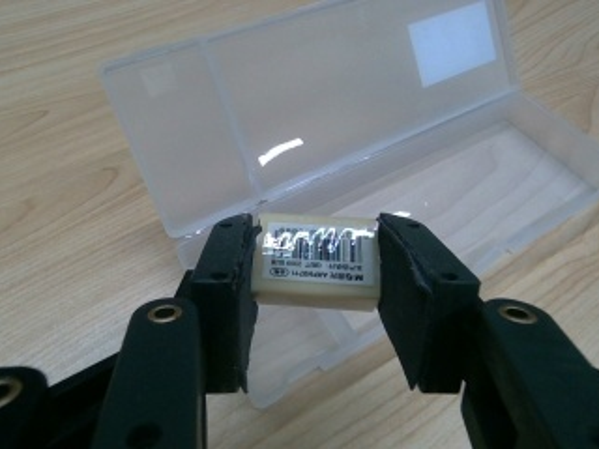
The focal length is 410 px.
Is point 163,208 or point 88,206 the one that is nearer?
point 163,208

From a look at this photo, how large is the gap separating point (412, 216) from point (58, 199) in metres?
0.176

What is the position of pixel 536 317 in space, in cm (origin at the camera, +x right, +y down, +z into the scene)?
(4.0, 1.6, 7.1)

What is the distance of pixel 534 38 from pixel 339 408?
0.306 m

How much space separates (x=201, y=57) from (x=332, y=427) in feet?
0.497

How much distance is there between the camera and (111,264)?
0.176 meters

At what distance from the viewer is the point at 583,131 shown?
10.03 inches

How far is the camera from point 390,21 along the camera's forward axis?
7.95 inches

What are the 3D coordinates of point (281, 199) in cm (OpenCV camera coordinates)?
(-0.8, -1.2, 18.6)

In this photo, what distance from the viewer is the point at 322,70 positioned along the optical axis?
187 millimetres

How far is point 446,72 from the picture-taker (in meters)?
0.221

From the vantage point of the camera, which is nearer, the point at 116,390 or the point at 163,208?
the point at 116,390

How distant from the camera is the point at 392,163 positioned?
0.716 feet

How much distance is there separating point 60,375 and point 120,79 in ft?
0.376

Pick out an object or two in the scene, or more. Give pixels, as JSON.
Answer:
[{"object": "small white labelled block", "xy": [313, 262]}]

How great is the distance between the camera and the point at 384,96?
0.205 meters

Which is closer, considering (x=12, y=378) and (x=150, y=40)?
(x=12, y=378)

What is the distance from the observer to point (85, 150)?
8.33 inches
